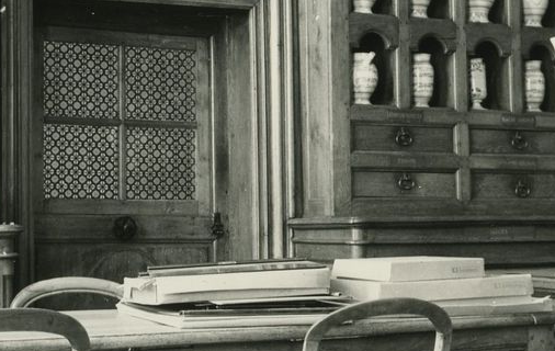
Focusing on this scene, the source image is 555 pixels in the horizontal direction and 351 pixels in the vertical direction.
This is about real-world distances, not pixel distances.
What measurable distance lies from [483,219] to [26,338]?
2923mm

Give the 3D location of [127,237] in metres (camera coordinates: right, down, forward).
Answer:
(-0.63, 0.26, 4.82)

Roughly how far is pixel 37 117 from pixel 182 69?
27.8 inches

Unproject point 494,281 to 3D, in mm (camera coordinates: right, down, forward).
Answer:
(546, 266, 2897)

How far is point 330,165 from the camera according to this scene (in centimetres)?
474

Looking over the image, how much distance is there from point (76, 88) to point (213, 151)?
67cm

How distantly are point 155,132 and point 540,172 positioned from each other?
176cm

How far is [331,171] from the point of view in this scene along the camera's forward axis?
4.74 metres

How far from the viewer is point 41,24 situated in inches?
185

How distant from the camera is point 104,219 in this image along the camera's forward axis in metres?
4.79

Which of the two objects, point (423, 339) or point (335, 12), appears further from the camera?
point (335, 12)

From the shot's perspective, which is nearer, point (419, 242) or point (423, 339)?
point (423, 339)

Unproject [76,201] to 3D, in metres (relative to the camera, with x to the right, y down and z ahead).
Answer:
(-0.84, 0.11, 4.74)

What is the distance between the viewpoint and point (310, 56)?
4905mm

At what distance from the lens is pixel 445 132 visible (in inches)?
198

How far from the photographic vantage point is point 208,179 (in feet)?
16.5

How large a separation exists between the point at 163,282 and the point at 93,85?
240 centimetres

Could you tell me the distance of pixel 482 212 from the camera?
16.5ft

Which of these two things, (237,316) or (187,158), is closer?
(237,316)

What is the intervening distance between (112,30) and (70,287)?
180 cm

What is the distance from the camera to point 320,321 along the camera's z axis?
2.47 m
